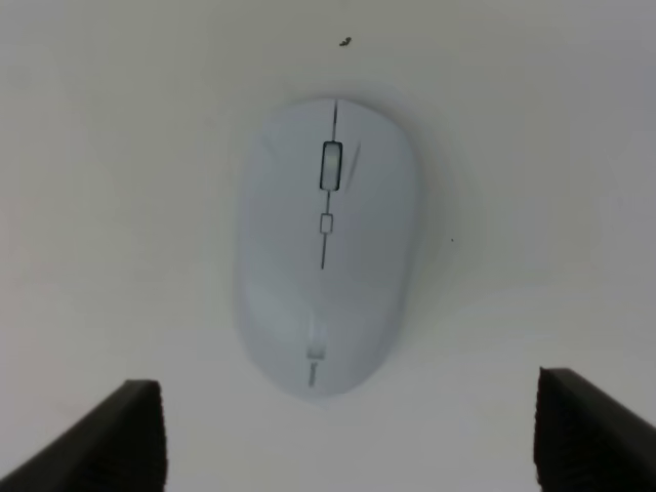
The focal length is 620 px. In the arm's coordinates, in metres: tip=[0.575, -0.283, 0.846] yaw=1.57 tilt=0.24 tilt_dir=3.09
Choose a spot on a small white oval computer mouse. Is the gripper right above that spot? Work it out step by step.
Small white oval computer mouse: pixel (326, 246)
Spot straight below the gripper: (323, 284)
Offset right in the image ≈ 0.001 m
Offset up in the image ≈ 0.014 m
Image right, in the arm's axes = (cos(yaw), sin(yaw)) = (cos(1.57), sin(1.57)) = (0.001, 1.000)
Image up, in the arm's axes = (-sin(yaw), cos(yaw)) = (-1.000, 0.001)
Move = offset right × image right + offset up × image up = 0.001 × (0.001, 1.000) + 0.014 × (-1.000, 0.001) = (-0.014, 0.001) m
New position = tip + move = (0.575, -0.283) + (-0.014, 0.001) = (0.561, -0.282) m
Length of the move = √((-0.014)² + 0.001²) = 0.014 m
Lined up (within 0.02 m)? 0.014 < 0.02, so yes
